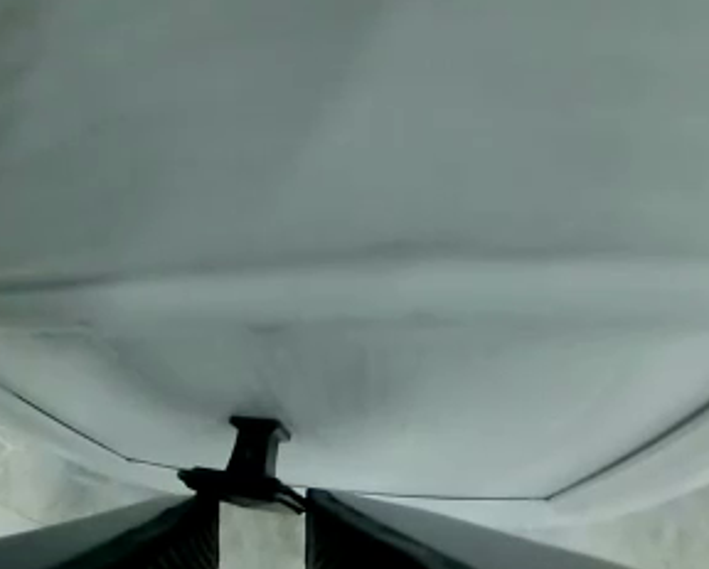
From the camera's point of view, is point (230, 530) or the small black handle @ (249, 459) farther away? Looks like point (230, 530).
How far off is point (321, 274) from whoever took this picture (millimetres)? It's 67 mm away.
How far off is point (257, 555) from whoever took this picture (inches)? Roughly 19 in.
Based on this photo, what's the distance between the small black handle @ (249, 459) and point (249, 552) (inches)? Approximately 21 in.
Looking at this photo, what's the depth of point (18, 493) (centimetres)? That's 51 cm.
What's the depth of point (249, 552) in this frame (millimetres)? Its depth is about 479 mm.
